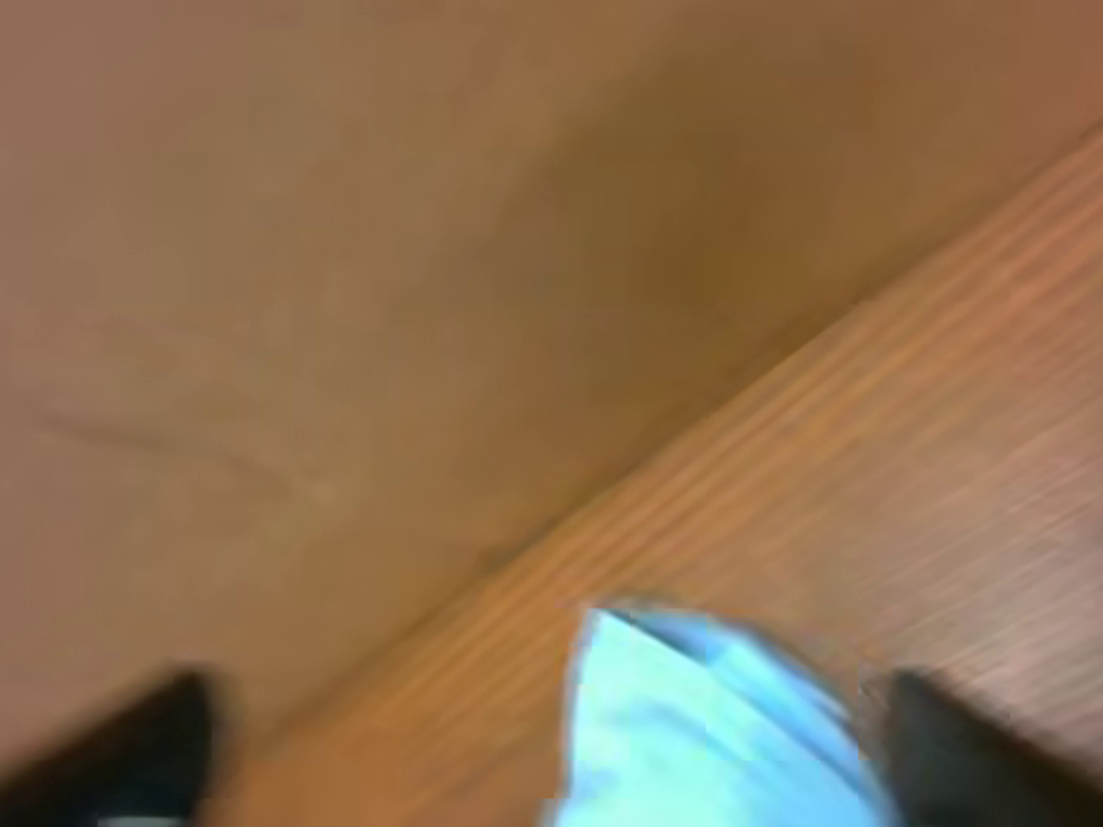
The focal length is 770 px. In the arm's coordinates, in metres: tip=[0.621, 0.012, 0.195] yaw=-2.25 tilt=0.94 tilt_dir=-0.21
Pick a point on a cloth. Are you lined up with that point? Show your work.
Cloth: pixel (714, 764)
Spot straight below the gripper: (871, 722)
Offset right in the picture ≈ -0.056 m
Offset up in the picture ≈ -0.014 m
Picture right, in the arm's axes = (cos(yaw), sin(yaw)) = (cos(-2.25), sin(-2.25)) = (-0.628, -0.778)
Picture up, in the arm's axes = (-sin(yaw), cos(yaw)) = (0.778, -0.628)
Move = offset right × picture right + offset up × picture up = -0.056 × (-0.628, -0.778) + (-0.014) × (0.778, -0.628) = (0.024, 0.052) m
Target = tip + move = (0.621, 0.012) + (0.024, 0.052) = (0.645, 0.064) m
Distance to move = √(0.024² + 0.052²) = 0.057 m
Lined up (within 0.02 m)? 0.057 ≥ 0.02, so no
